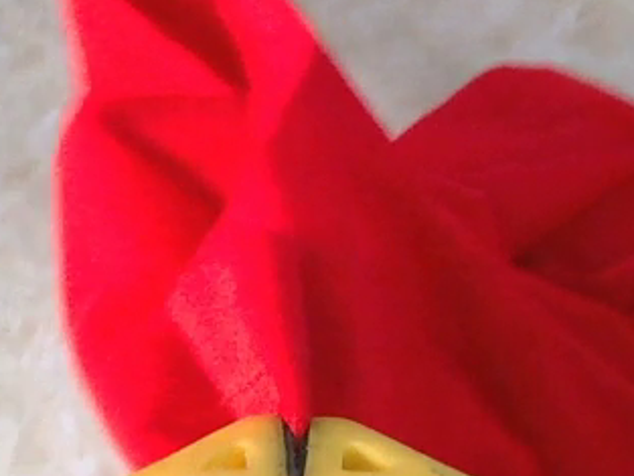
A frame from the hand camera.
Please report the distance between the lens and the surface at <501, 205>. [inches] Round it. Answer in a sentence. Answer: The z-distance from the camera to the surface at <501, 205> is 12 inches.
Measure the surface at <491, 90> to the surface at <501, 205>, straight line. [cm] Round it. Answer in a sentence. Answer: Going straight from the surface at <491, 90> to the surface at <501, 205> covers 10 centimeters.
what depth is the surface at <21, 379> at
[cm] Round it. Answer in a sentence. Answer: In this image, the depth of the surface at <21, 379> is roughly 40 centimeters.
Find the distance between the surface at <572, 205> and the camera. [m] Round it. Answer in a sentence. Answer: The surface at <572, 205> sits 0.29 meters from the camera.
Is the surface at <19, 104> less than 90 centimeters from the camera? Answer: yes
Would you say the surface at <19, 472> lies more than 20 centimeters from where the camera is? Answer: yes
